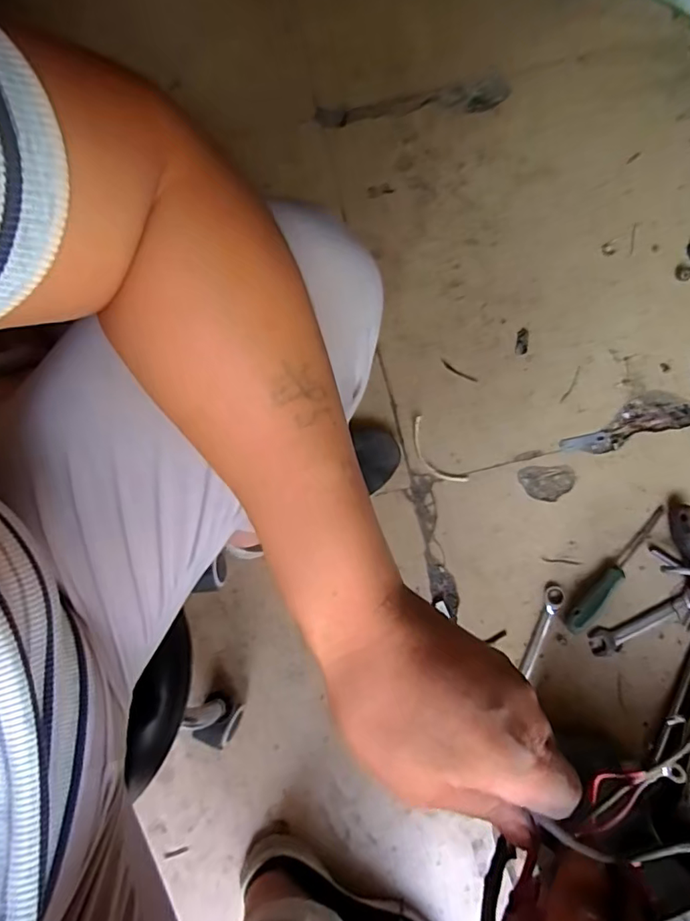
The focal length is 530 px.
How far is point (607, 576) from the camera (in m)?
0.63
